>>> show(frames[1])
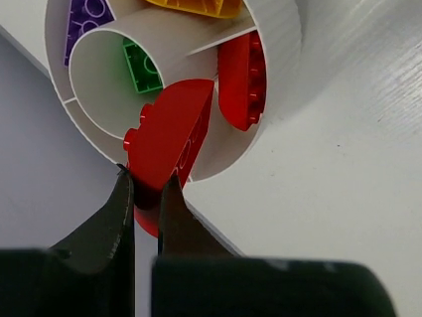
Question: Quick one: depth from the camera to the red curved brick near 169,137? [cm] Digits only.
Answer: 14.6

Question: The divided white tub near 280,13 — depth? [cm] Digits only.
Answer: 20.1

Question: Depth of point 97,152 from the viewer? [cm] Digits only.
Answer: 41.0

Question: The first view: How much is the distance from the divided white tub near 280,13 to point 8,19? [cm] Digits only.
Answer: 30.2

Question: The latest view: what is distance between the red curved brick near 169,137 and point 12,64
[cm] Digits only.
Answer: 35.1

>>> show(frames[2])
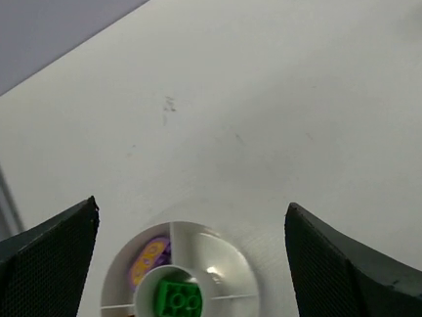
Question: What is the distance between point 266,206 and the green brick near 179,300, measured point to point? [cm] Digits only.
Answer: 15.1

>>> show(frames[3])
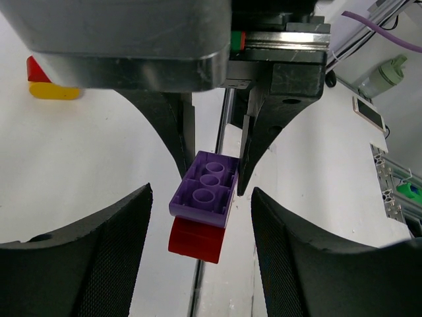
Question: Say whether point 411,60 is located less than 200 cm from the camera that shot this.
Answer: Yes.

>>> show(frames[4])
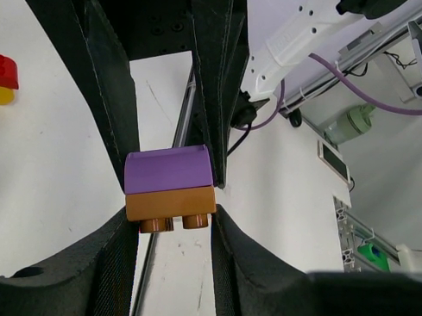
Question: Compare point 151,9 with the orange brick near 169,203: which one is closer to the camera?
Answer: orange brick near 169,203

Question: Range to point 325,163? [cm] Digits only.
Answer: 100.7

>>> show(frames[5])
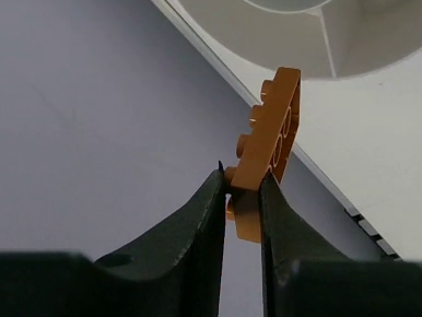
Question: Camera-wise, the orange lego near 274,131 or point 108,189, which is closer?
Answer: orange lego near 274,131

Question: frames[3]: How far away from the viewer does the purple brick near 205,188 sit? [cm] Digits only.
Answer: 15.3

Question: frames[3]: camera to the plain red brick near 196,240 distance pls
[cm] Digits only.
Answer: 14.6

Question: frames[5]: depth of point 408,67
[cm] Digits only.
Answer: 27.0

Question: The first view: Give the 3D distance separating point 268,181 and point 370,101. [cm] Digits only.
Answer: 10.6

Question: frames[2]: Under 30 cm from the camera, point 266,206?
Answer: No.

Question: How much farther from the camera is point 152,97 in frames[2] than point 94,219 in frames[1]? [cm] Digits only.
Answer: 42.6

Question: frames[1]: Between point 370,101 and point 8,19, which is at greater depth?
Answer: point 8,19

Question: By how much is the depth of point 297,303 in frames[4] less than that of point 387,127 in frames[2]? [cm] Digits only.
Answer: 41.4

